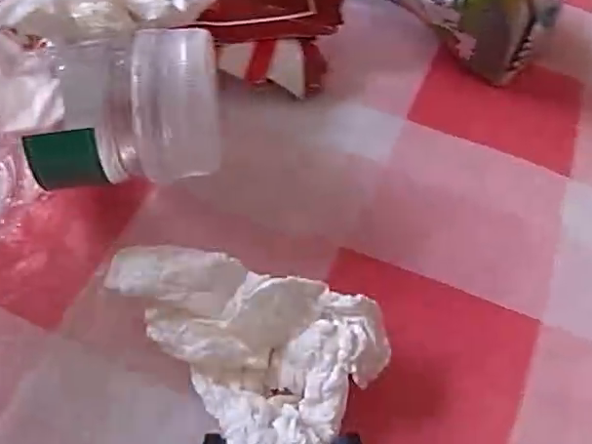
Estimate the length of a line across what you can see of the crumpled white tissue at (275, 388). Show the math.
True size ≈ 4.3 cm
Opposite edges: (214, 421), (386, 331)
Size in the image = √((386 − 214)² + (421 − 331)²) = 194 px
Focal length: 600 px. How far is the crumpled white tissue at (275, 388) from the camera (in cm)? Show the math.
Distance = focal length × true size ÷ size in the image = 600 × 4.3 ÷ 194 = 13.3 cm
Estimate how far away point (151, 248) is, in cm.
14.8
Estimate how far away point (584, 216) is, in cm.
16.4
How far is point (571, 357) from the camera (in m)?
0.141
